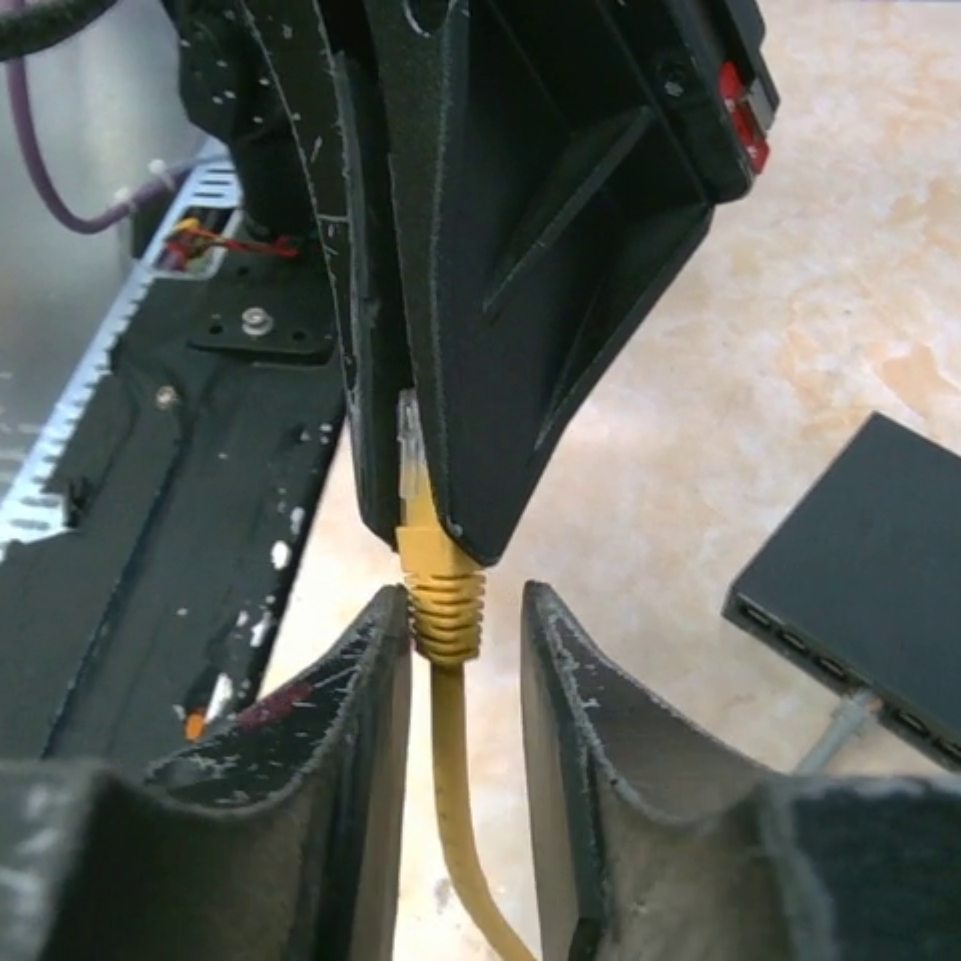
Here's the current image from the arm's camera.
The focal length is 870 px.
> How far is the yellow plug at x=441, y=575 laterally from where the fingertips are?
left: 4 millimetres
